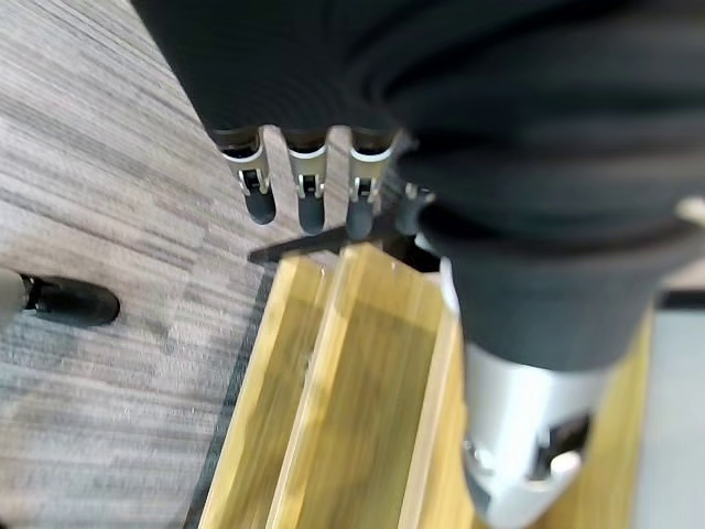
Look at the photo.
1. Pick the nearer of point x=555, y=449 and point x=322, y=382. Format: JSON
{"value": "point x=555, y=449"}
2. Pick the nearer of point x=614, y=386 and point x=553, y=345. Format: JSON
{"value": "point x=553, y=345"}
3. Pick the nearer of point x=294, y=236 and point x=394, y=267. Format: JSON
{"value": "point x=394, y=267"}
